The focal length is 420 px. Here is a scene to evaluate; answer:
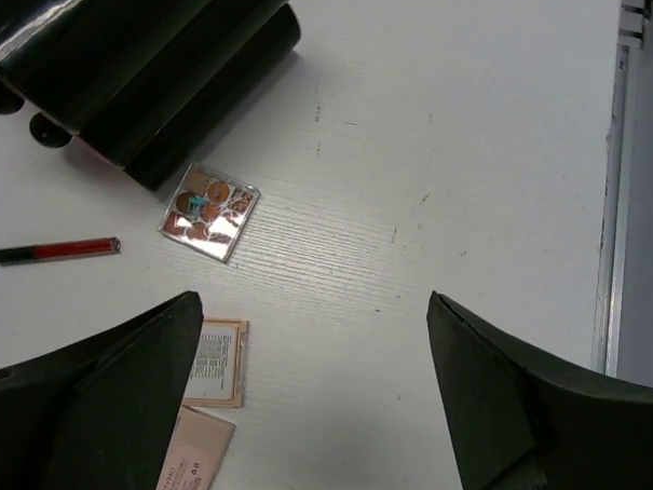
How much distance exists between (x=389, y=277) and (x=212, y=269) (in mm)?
154

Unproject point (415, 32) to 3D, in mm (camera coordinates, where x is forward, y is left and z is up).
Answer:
(413, -86, 206)

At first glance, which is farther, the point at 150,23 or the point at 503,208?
the point at 503,208

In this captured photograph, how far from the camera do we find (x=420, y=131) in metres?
0.395

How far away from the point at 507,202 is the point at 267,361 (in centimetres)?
25.7

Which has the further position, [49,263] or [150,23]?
[49,263]

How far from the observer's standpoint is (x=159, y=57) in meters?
0.274

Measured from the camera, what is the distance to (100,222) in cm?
37.4

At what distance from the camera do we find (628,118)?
0.414 meters

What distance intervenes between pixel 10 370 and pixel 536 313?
379mm

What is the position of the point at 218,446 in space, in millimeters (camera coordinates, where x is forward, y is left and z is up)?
(335, 87, -162)

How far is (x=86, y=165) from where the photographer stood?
15.07 inches

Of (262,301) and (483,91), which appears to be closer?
(262,301)

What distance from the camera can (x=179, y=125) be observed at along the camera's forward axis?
34.3cm

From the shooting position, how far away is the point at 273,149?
0.389m

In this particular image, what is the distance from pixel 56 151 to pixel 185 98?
162 mm

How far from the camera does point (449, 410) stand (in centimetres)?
12.3

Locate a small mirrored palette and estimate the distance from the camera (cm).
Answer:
(209,212), 37.5 cm
